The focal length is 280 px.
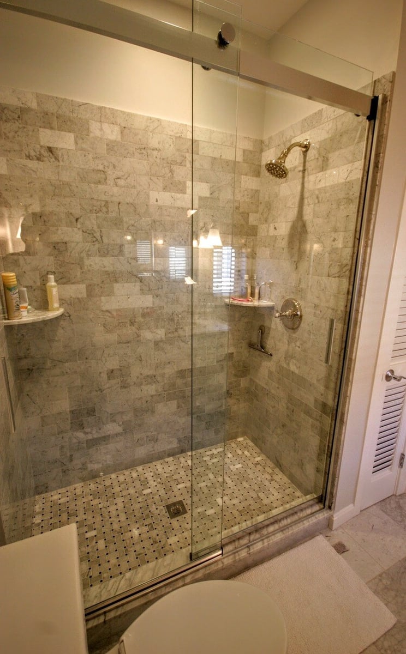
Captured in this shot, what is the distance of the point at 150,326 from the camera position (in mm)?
1955

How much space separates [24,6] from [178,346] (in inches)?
66.2

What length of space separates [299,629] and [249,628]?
63 cm

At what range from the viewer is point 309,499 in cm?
174

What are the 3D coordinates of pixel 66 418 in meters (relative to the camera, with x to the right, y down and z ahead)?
(-0.89, 0.59, 1.85)

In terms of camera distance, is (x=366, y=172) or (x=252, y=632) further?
(x=366, y=172)

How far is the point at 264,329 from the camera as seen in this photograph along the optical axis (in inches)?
86.8

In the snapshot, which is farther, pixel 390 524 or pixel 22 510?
pixel 390 524

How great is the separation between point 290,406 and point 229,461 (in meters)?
0.66

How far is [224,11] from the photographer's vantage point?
3.64 ft

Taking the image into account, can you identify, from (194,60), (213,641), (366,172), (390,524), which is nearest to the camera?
(213,641)

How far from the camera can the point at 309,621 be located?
1.26m

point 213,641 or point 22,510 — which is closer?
point 213,641

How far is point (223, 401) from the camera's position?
67.0 inches

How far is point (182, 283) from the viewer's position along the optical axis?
1968 millimetres

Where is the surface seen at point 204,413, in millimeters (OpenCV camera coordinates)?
(8, 493, 1614)

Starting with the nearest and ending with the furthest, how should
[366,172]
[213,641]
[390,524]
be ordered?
1. [213,641]
2. [366,172]
3. [390,524]

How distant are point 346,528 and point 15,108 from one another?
9.62 feet

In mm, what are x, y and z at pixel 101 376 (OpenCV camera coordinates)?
(-673, 332, 1894)

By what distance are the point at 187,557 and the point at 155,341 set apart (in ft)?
3.98

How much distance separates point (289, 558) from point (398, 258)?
165cm

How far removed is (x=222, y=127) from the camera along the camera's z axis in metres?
1.44

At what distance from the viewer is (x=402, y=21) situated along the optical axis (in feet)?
3.77
